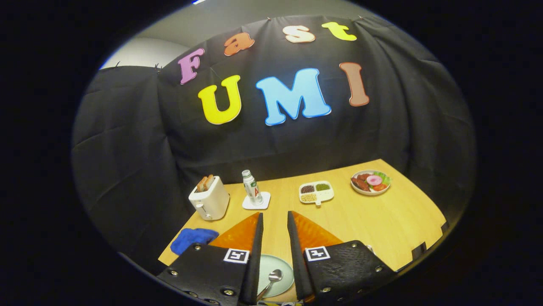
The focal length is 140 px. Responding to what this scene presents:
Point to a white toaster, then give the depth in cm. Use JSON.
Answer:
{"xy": [210, 199], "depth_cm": 50.6}

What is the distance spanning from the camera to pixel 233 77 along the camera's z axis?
25.01 inches

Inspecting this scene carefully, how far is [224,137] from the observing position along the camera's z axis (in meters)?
0.79

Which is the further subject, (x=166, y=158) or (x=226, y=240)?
(x=166, y=158)

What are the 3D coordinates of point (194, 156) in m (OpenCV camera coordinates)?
(-0.559, -0.016, 0.850)

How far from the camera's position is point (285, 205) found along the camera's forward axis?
1.997 feet

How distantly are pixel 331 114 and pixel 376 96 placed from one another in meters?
0.36

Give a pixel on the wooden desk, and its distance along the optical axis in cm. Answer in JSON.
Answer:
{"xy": [381, 220], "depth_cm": 33.7}

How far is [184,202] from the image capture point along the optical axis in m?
0.85

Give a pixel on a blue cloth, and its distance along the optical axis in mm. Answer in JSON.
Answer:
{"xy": [193, 238], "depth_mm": 355}

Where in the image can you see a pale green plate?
(278,265)

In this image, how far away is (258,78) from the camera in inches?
24.87

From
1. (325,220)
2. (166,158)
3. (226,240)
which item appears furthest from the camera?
(166,158)

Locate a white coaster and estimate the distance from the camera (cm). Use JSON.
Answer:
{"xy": [264, 200], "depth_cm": 65.2}

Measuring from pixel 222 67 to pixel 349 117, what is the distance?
2.682 feet

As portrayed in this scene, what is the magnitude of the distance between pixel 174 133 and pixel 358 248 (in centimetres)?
109.7

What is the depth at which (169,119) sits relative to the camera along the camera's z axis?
0.75 m

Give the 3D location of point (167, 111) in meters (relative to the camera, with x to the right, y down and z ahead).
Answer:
(-0.781, -0.387, 0.725)

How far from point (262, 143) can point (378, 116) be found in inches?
29.65

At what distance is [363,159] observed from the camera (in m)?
0.78

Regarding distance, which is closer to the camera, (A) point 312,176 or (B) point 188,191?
(A) point 312,176

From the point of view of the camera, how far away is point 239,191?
822mm
